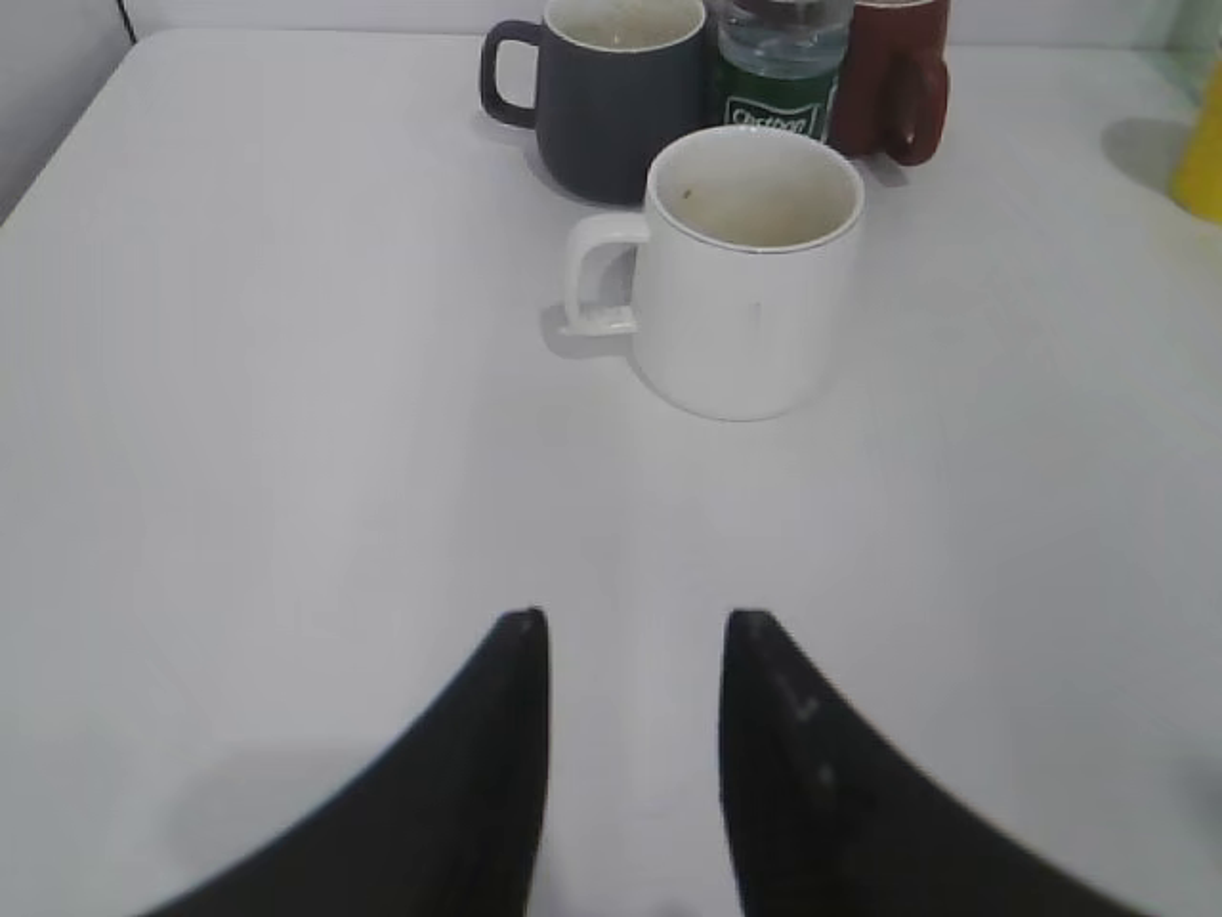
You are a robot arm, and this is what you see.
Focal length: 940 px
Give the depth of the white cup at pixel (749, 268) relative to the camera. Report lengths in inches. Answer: 13.0 in.
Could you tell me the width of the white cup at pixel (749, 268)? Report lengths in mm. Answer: 105 mm.
